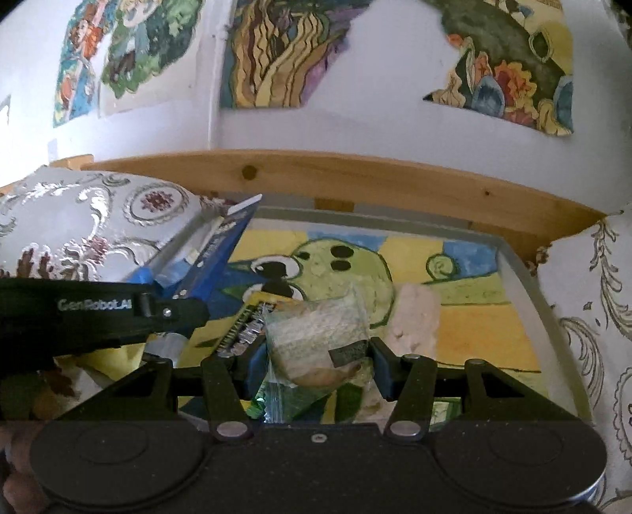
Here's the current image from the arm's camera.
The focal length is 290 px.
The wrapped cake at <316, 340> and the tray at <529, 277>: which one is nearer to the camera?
The wrapped cake is nearer.

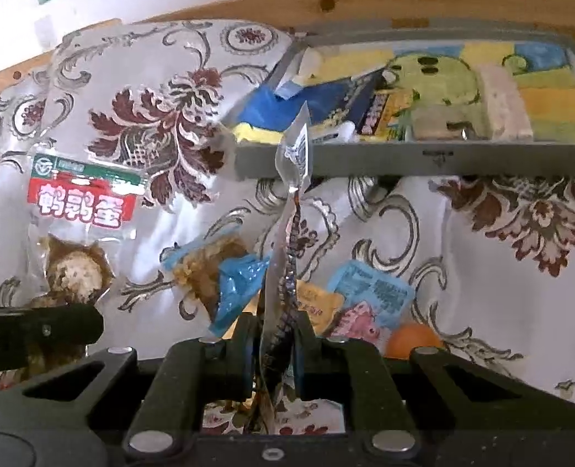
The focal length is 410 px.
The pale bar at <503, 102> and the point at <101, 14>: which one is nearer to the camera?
The pale bar at <503, 102> is nearer.

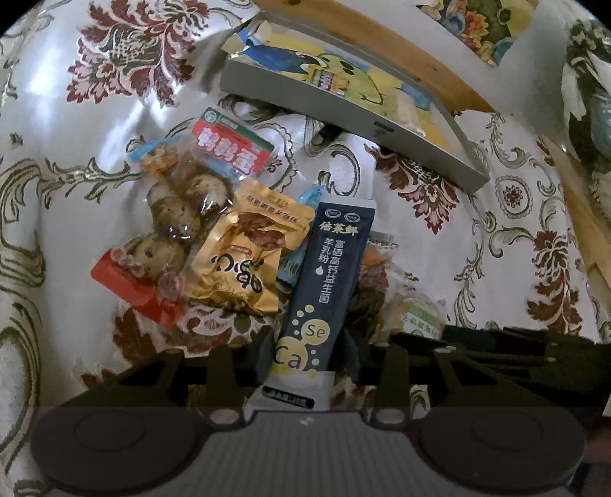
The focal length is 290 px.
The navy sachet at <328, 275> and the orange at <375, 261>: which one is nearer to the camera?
The navy sachet is nearer.

